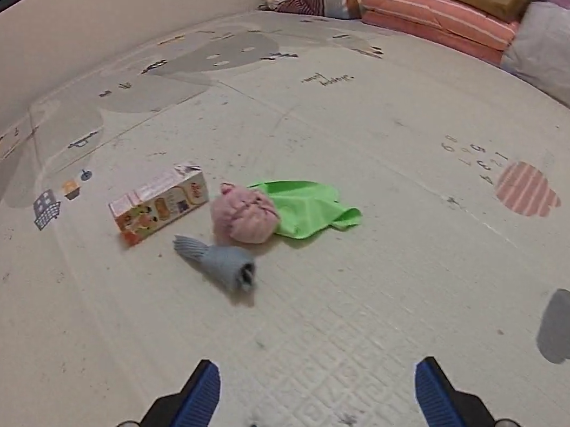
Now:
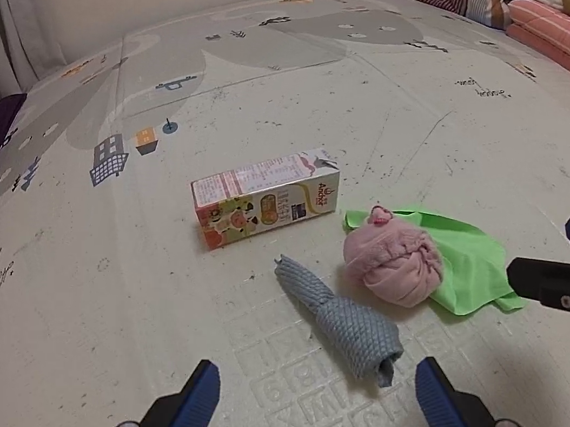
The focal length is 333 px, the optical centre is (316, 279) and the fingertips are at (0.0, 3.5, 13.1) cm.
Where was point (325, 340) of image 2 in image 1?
[210, 277]
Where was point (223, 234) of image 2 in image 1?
[136, 233]
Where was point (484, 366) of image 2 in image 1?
[330, 268]
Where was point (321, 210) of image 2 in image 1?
[198, 202]
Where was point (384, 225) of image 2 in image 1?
[228, 192]
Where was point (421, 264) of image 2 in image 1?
[259, 210]
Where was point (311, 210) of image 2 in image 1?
[191, 203]
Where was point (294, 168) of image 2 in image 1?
[172, 177]
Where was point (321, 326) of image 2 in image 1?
[205, 268]
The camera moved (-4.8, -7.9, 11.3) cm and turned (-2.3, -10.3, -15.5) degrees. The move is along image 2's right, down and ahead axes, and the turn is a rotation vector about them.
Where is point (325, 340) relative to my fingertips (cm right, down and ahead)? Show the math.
Same point in image 1: (210, 277)
Lens distortion: small
Without the rotation = (210, 277) rotated by (2.3, 10.3, 15.5) degrees = (278, 245)
Shift in y = 245 - 340 = -95 px
Pixels from centre = 245 - 279 = -34 px
Depth = (focal length * move down - pixels from centre * move ahead) / shift = (333 * (-7.9) - (-34) * 11.3) / (-95) = (-2630.7 - (-384.2)) / (-95) = -2246.5 / (-95) = 23.6 cm
Right of the camera ≈ 0.7 cm
Down from the camera ≈ 4.5 cm
From the fingertips = (right, down, depth) - fingertips = (0.7, 4.5, 23.6) - (0.0, 3.5, 13.1) = (0.7, 1.0, 10.5) cm
Between the fingers? no
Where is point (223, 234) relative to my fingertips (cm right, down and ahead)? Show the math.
Same point in image 1: (136, 233)
Lens distortion: too large to triangulate
Estimated depth ≈ 26.7 cm
Right of the camera ≈ -7.8 cm
Down from the camera ≈ -3.7 cm
From the fingertips = (right, down, depth) - fingertips = (-7.8, -3.7, 26.7) - (0.0, 3.5, 13.1) = (-7.8, -7.2, 13.6) cm
Between the fingers? no
